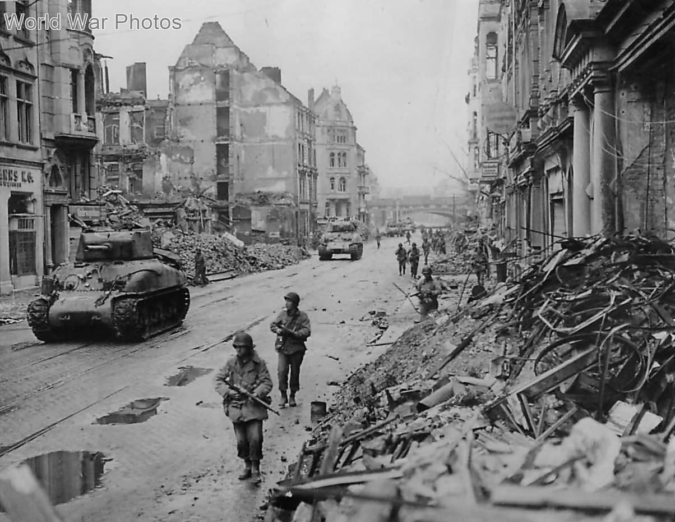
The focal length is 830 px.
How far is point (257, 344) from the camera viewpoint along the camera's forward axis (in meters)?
15.9

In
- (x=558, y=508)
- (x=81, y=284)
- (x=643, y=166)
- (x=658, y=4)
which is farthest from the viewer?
(x=81, y=284)

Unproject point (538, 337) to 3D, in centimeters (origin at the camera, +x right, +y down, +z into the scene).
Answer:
(174, 66, 721)

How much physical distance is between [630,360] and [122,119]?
1903 inches

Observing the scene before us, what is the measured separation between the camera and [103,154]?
159 feet

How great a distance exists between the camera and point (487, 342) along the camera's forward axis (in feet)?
31.7

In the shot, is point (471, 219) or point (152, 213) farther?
point (471, 219)

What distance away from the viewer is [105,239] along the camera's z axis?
18.0 meters

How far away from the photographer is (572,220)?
15.7 meters

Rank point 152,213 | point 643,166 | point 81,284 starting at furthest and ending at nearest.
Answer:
point 152,213 > point 81,284 > point 643,166

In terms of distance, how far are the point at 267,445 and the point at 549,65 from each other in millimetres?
13282

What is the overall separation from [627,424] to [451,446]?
1.67 metres

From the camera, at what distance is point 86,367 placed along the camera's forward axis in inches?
535

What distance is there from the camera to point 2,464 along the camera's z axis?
8234mm

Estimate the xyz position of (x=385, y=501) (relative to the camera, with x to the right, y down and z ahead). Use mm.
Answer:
(208, 1044, 3613)

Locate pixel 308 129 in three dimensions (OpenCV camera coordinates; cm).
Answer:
(-227, -1027, 6525)

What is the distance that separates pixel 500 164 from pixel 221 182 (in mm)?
26795

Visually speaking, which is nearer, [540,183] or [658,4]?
[658,4]

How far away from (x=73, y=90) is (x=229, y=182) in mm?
27110

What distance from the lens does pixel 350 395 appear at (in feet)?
35.4

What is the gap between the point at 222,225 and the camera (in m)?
49.5

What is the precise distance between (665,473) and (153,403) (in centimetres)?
828
